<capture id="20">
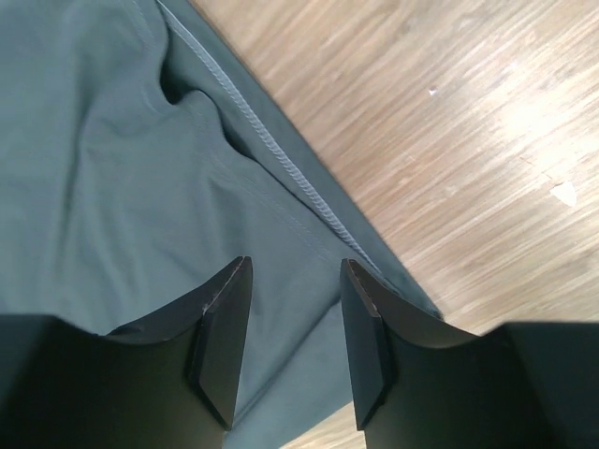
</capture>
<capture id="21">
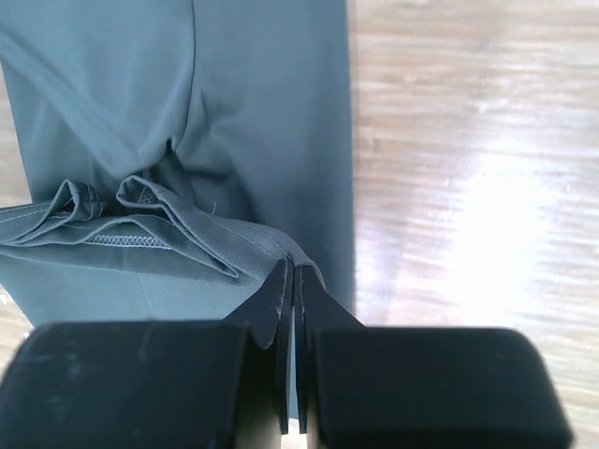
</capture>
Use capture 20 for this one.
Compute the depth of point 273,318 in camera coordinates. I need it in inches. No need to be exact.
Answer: About 11 in.
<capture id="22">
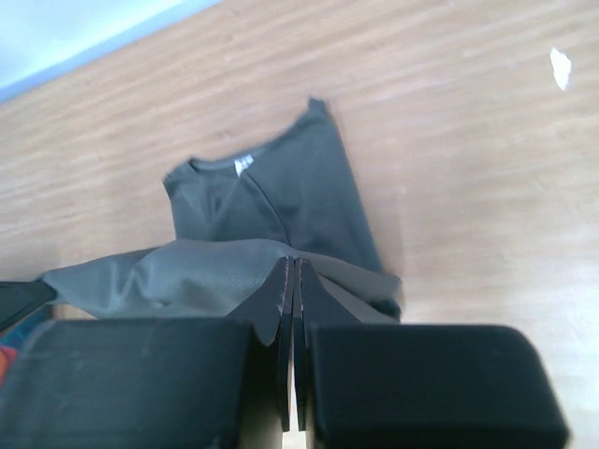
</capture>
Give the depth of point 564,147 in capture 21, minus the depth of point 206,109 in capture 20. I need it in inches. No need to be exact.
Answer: -2 in.
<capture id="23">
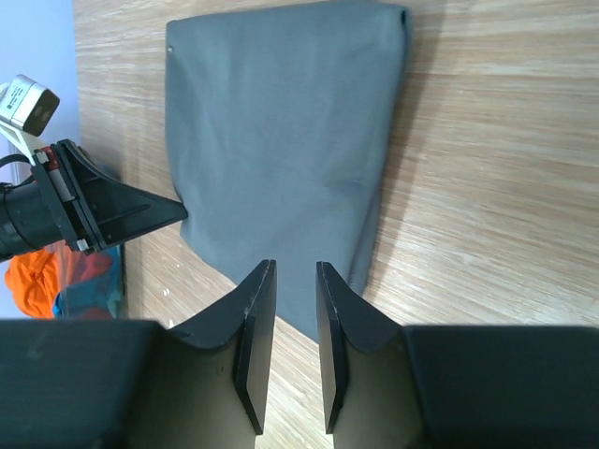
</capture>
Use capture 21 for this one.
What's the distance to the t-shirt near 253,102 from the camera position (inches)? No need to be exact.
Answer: About 8 in.
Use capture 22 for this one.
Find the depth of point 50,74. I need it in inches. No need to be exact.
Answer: About 21 in.
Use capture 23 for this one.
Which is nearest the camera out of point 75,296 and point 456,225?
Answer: Point 456,225.
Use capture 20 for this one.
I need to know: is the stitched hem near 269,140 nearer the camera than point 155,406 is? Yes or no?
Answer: No.
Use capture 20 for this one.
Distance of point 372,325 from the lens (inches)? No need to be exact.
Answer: About 3 in.
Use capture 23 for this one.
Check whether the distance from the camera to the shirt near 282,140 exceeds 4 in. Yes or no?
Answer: Yes.
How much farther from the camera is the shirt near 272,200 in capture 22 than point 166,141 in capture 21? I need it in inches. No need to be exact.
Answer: 6 in.
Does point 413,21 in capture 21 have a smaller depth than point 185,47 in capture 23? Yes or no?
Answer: Yes.
